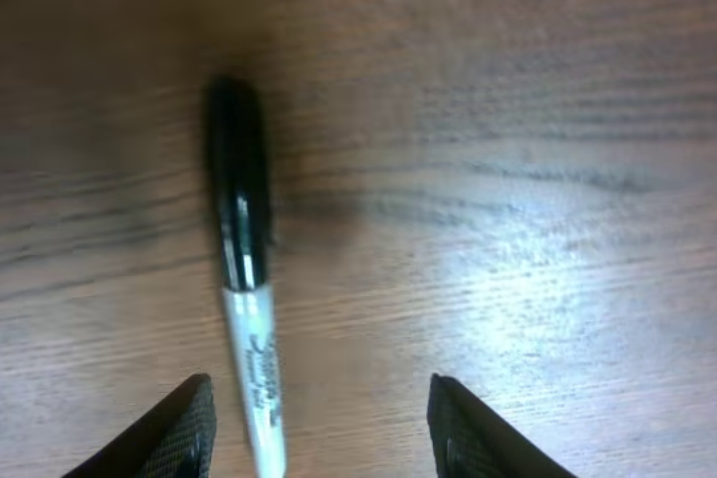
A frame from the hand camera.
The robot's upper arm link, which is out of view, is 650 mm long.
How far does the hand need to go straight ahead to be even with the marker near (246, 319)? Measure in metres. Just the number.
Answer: 0.032
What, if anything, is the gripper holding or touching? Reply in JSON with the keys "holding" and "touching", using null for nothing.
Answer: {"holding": null, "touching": null}
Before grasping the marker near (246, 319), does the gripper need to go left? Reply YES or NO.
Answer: YES
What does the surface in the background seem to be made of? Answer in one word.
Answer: Wood
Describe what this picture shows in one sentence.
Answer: A marker with a black cap and a pale grey barrel lies on a brown tabletop, with the two dark fingers of an open gripper at the bottom edge.
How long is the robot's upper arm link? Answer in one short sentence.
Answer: The upper arm link is 650 mm long.
